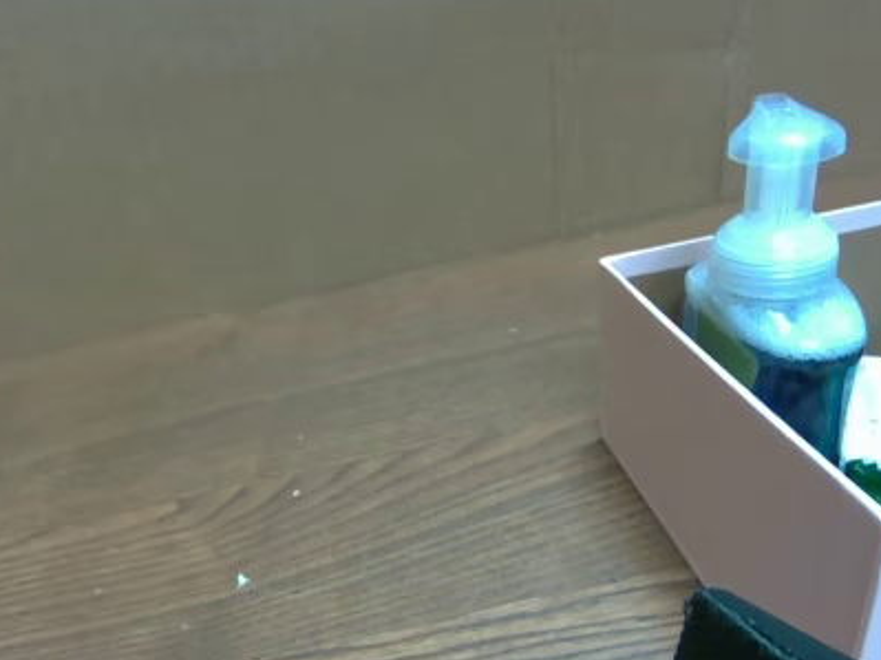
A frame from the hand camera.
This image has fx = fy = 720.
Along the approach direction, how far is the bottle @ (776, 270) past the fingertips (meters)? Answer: 0.177 meters.
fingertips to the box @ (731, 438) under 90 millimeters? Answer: Nope.
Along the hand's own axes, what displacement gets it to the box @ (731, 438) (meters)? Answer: Right 0.136 meters, down 0.059 meters, forward 0.136 meters.
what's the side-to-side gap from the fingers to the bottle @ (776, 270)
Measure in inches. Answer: Right 6.3 inches.
